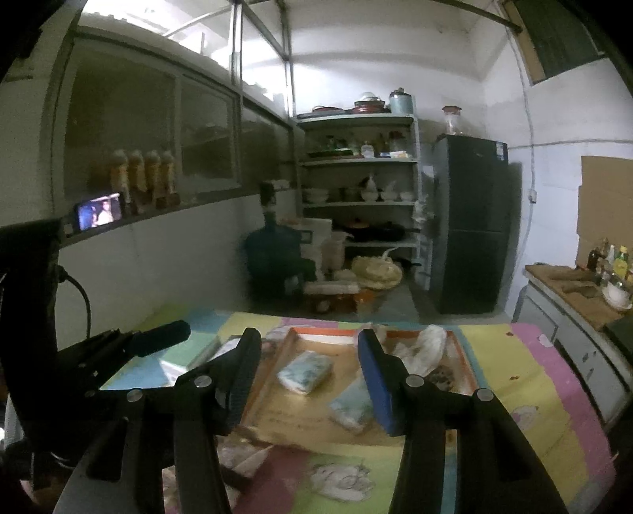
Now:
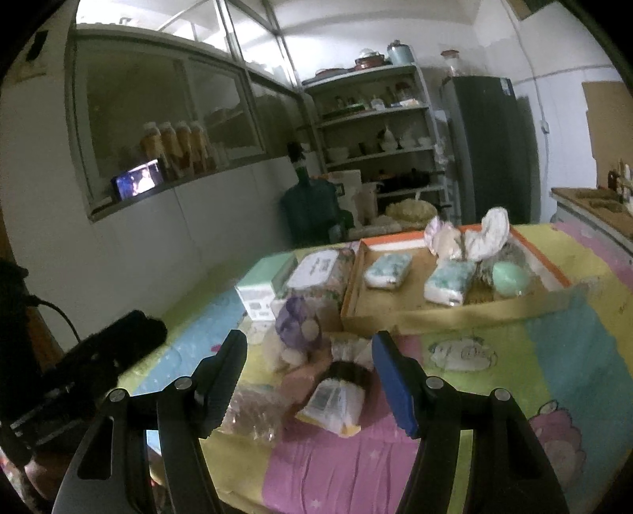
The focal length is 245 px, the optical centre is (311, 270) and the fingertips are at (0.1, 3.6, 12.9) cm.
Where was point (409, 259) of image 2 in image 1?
[328, 364]
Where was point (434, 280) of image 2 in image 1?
[338, 402]
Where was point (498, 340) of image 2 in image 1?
[381, 476]
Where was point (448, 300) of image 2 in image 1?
[347, 426]
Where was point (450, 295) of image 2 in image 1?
[348, 423]
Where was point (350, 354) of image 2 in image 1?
[233, 461]
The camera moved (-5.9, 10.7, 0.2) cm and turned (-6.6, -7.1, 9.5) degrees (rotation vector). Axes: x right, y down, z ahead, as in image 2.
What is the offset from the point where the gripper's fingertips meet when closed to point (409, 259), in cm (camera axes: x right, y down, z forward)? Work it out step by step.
Match in image 1: (328, 364)
Lens distortion: too large to triangulate
Depth ≈ 34.4 cm
Right of the camera ≈ 14.5 cm
Down from the camera ≈ -1.6 cm
From the fingertips = (right, down, depth) − fingertips = (14.5, -1.6, 34.4) − (0.1, 3.6, 12.9) = (14.4, -5.2, 21.5) cm
If I closed now, would that point be between the fingertips? no
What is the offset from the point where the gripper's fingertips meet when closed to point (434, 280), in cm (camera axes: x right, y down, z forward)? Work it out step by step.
Match in image 1: (338, 402)
Lens distortion: too large to triangulate
Depth ≈ 26.8 cm
Right of the camera ≈ 14.7 cm
Down from the camera ≈ 1.2 cm
From the fingertips = (right, down, depth) − fingertips = (14.7, 1.2, 26.8) − (0.1, 3.6, 12.9) = (14.6, -2.4, 13.9) cm
If I closed now, would that point be between the fingertips? no
